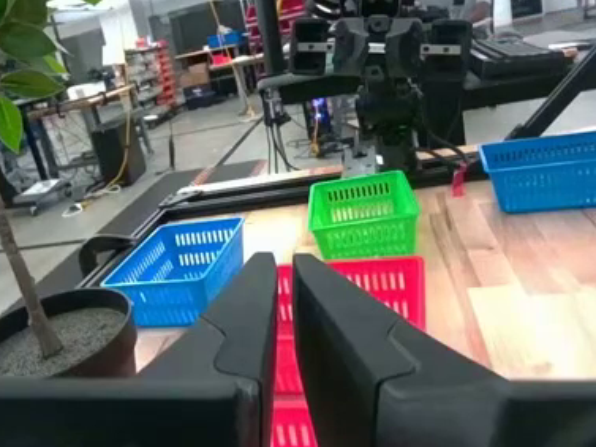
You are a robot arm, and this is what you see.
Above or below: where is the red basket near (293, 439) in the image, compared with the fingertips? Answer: below
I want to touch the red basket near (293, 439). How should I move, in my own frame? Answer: right 0.9 in, down 7.3 in, forward 5.2 in
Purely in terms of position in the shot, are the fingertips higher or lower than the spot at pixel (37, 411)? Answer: higher
